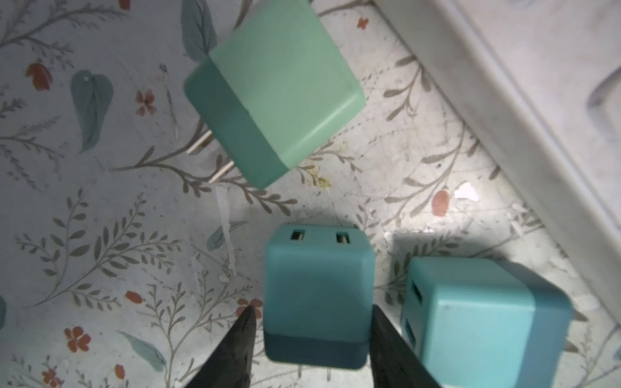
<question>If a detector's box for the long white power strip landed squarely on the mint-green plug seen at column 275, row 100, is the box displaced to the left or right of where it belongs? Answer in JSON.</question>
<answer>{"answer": "left"}</answer>
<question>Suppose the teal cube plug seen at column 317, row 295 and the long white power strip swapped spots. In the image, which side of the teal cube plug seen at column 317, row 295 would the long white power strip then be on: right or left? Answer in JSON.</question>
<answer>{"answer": "left"}</answer>
